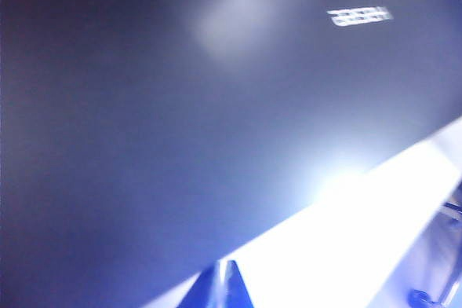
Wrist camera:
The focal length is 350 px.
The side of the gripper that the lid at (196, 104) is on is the left.
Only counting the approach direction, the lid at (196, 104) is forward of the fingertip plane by 3.8 cm.
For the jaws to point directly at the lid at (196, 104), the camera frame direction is up.
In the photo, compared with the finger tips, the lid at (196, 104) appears higher.
